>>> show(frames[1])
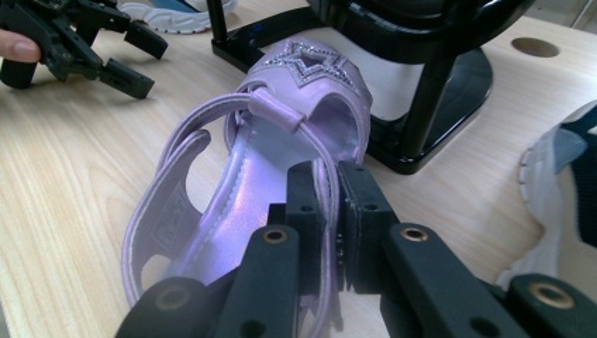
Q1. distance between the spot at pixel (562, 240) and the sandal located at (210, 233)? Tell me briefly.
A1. Looks like 16.0 centimetres.

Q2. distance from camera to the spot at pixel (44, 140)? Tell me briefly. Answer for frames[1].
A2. 25.5 centimetres or so.

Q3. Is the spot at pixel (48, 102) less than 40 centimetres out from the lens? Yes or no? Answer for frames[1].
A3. yes

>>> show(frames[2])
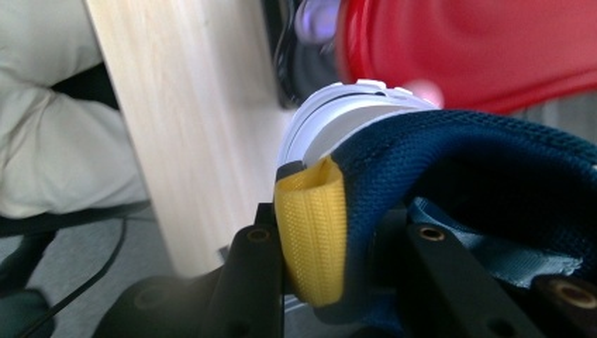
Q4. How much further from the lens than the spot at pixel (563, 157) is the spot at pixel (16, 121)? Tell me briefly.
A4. Around 39.8 centimetres, I think.

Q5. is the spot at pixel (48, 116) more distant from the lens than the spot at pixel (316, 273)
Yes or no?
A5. yes

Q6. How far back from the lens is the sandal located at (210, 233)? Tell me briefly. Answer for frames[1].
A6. Close to 12.6 centimetres.

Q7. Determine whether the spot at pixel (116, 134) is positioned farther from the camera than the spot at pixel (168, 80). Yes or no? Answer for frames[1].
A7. no

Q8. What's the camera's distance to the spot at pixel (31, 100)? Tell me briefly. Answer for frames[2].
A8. Roughly 50.0 centimetres from the viewpoint.

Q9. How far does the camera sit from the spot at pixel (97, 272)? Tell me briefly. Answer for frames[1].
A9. 17.7 centimetres from the camera.

